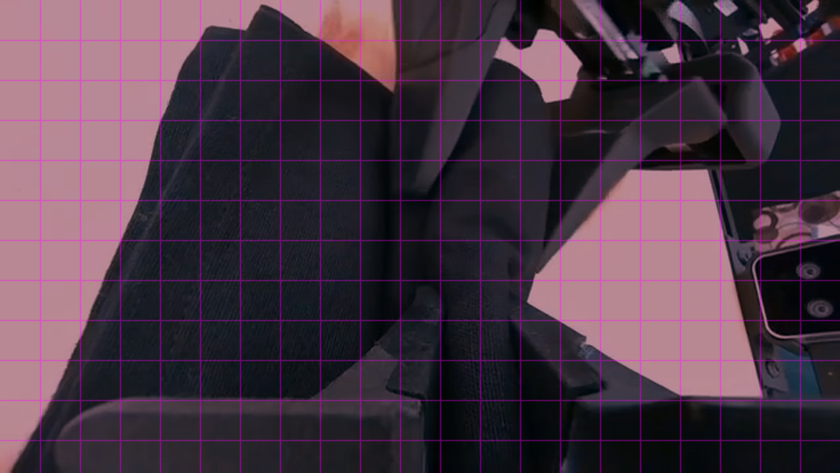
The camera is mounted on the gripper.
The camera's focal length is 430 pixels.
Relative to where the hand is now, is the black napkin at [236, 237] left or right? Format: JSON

{"answer": "left"}

